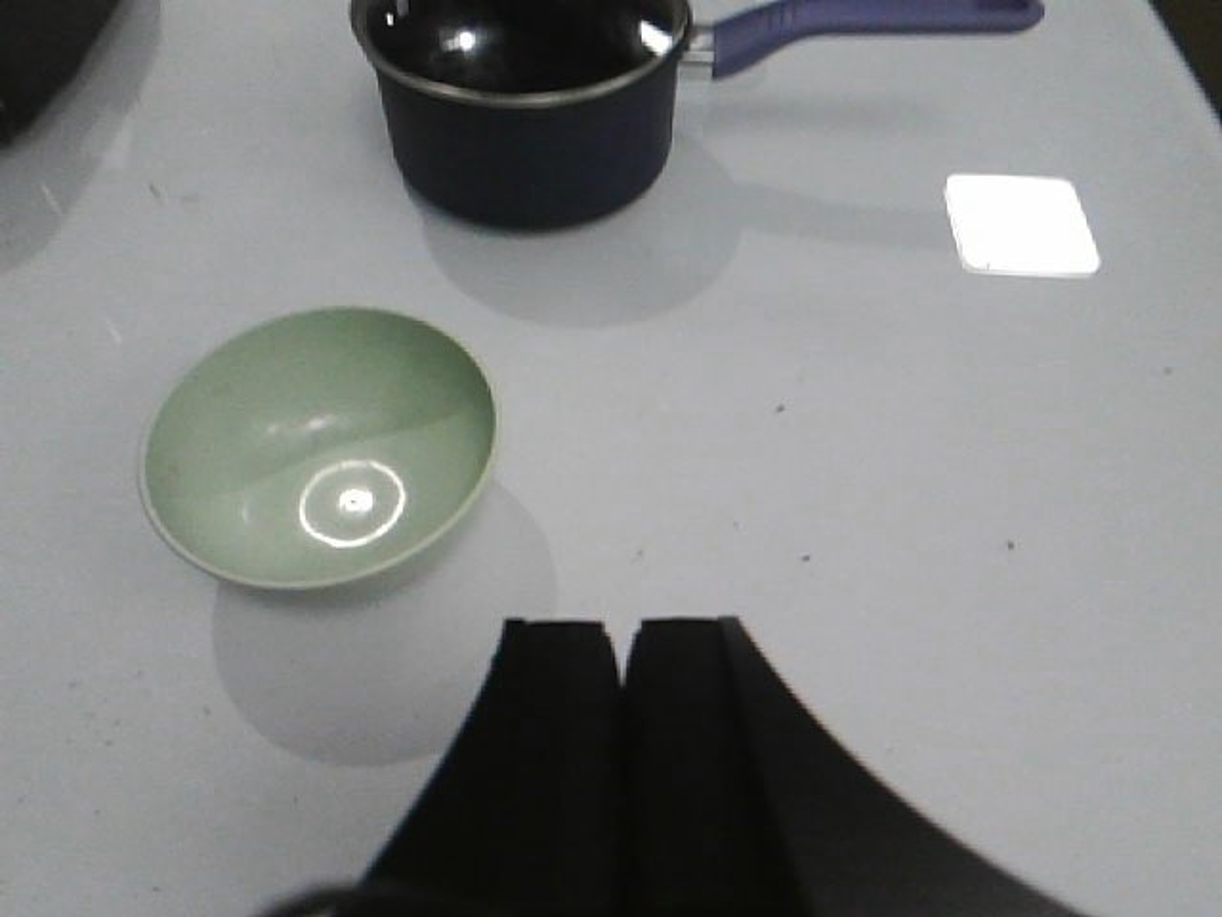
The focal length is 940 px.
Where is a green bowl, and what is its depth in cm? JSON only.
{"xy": [325, 444], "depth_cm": 43.5}
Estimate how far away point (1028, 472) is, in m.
0.43
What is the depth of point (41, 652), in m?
0.37
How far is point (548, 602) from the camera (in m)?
0.39
